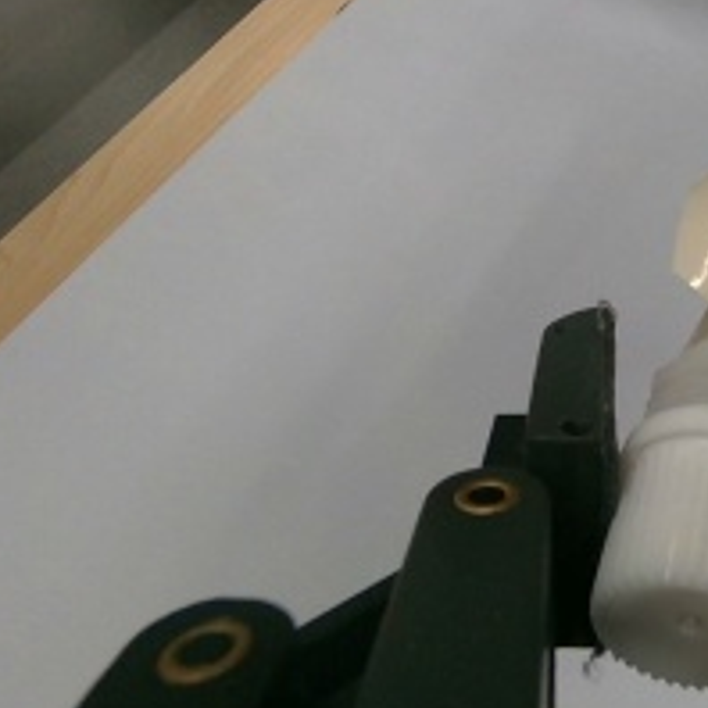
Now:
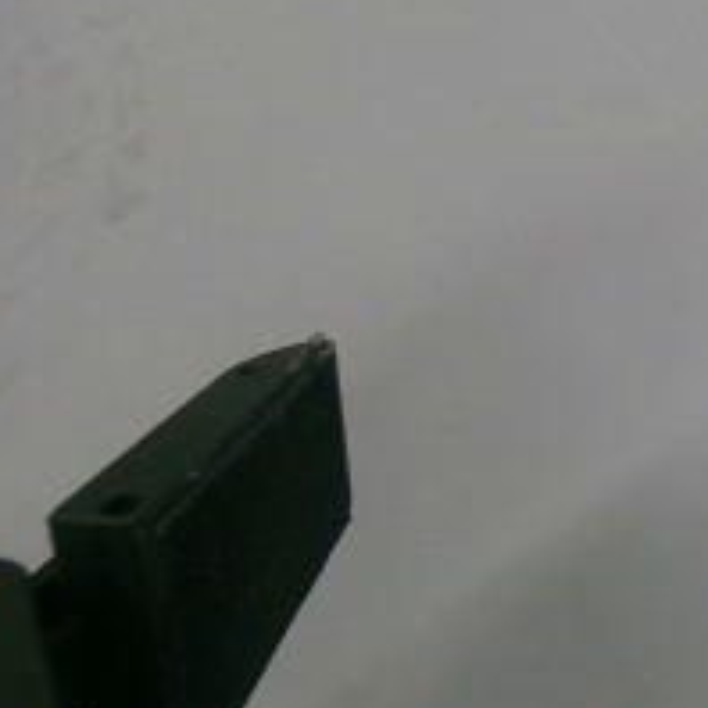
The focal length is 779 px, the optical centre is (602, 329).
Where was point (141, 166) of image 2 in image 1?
out of view
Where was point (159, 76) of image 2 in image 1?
out of view
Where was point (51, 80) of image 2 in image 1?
out of view
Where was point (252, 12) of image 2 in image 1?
[3, 654]
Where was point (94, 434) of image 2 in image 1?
out of view
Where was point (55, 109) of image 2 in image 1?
out of view
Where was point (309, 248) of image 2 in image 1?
out of view
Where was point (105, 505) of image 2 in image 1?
on the gripper
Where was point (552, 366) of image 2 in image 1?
out of view
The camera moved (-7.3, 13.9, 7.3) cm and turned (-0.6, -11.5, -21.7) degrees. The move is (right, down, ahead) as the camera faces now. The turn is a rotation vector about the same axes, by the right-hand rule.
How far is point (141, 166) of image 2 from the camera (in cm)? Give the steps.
In image 1: out of view, so can't triangulate
Estimated depth ≈ 21.1 cm
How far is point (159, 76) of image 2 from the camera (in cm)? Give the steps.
In image 1: out of view, so can't triangulate
Estimated depth ≈ 23.3 cm
